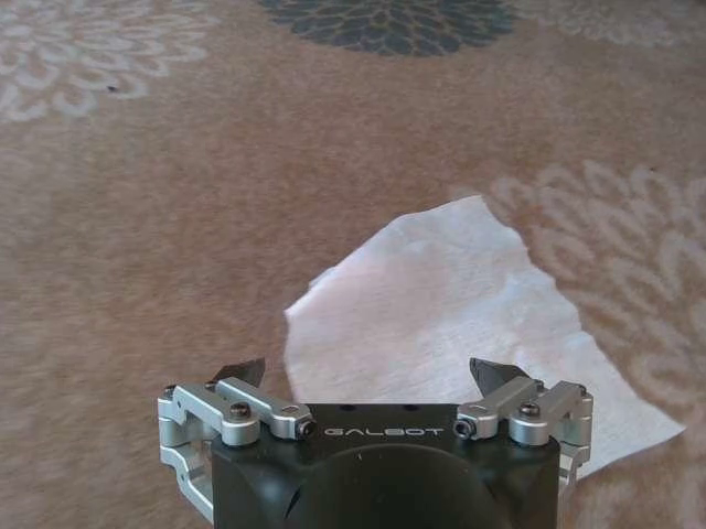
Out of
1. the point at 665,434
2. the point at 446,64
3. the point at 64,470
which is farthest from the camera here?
the point at 446,64

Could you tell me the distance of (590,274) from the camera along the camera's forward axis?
1.021 feet

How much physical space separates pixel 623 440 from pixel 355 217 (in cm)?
22.0

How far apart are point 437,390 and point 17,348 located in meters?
0.243

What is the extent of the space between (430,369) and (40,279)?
257mm

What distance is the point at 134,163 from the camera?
36.2cm

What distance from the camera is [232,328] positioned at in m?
0.264

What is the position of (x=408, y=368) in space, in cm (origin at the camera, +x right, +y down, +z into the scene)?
(3.6, 5.8, 25.0)

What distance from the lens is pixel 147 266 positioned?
292 mm

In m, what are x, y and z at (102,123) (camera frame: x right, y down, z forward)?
(-0.227, -0.134, 0.397)

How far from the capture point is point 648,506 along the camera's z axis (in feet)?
0.697

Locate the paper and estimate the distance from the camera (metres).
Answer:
(442, 298), 0.281 metres

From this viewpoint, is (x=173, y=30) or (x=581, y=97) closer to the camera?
(x=581, y=97)

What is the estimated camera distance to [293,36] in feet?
1.764

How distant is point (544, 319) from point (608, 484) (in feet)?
0.325

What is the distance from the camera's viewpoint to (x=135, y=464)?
0.695 feet

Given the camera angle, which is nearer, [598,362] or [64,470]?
[64,470]

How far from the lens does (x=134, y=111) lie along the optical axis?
0.413 metres
